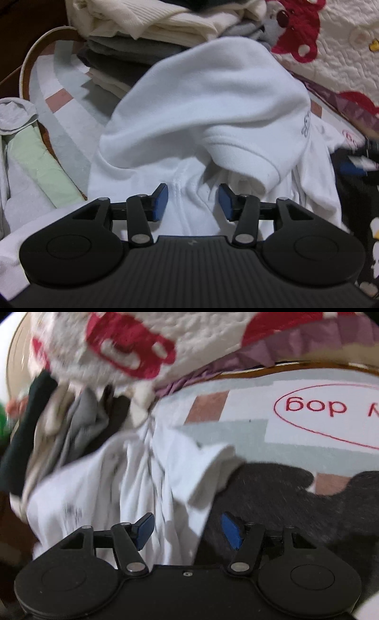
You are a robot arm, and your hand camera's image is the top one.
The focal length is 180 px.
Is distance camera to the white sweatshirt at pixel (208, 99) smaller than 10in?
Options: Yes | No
Yes
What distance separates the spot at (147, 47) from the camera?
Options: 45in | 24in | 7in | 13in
7in
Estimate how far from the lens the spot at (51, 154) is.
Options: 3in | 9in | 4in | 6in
9in
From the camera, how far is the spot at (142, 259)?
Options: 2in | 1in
2in
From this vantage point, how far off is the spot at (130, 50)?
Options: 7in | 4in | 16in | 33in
7in
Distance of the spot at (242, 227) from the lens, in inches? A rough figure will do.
3in.
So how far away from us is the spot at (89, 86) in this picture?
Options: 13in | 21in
13in
